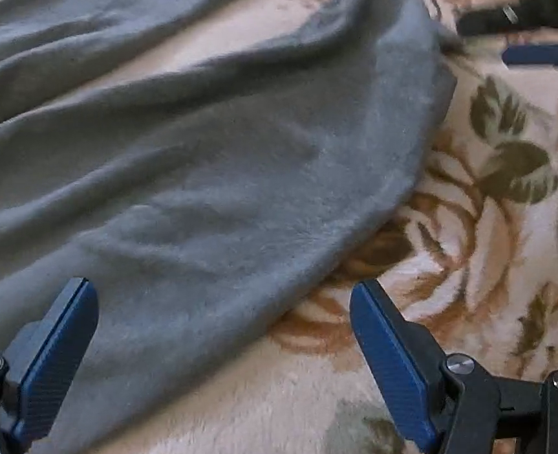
How much distance separates the camera from the surface at (x=13, y=261)?
Options: 18 inches | 29 inches | 11 inches | 7 inches
Answer:
7 inches
Depth to the surface at (x=174, y=249), please.
Options: 4 inches | 8 inches
Answer:
8 inches
If I drew a straight line from the bed at (x=455, y=270) to the surface at (x=418, y=257), how long would it be?
Answer:
1 inch.
The surface at (x=36, y=208) is it farther from camera than the surface at (x=264, y=140)?
Options: Yes | No
Answer:
No
When you look at this picture and think about how far things are from the camera, which would you say is nearer, the surface at (x=244, y=344) or the surface at (x=418, y=257)?
Options: the surface at (x=244, y=344) | the surface at (x=418, y=257)
Answer:
the surface at (x=244, y=344)
Estimate how far from the lens the bed at (x=455, y=270) is.
Options: 8 inches | 5 inches
Answer:
8 inches
